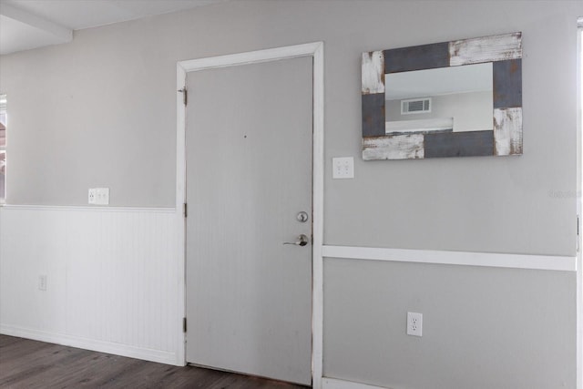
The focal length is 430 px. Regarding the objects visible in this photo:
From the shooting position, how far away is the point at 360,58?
2.32 metres

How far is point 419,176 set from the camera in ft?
7.25

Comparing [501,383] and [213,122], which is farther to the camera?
[213,122]

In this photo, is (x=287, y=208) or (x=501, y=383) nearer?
(x=501, y=383)

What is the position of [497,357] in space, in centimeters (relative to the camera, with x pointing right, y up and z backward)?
(100, -79, -206)

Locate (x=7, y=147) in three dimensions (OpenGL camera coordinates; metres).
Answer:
(-2.29, 0.38, -3.45)

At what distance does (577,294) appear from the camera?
6.39 feet

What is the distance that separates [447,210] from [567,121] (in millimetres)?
660

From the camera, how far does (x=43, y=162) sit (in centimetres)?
328

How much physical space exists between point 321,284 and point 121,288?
57.7 inches

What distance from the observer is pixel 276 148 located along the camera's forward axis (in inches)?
99.3

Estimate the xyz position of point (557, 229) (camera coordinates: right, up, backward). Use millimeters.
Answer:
(1224, -160, -1965)

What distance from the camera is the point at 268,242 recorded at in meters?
2.55

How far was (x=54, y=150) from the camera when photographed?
127 inches

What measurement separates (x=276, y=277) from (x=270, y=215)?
1.21 feet

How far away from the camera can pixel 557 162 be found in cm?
196

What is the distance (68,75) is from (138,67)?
657 millimetres

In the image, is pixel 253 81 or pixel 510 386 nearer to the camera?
pixel 510 386

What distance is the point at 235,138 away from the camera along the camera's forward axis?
8.65 feet

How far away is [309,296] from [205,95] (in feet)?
4.63

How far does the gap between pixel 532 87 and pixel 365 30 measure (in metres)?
0.88
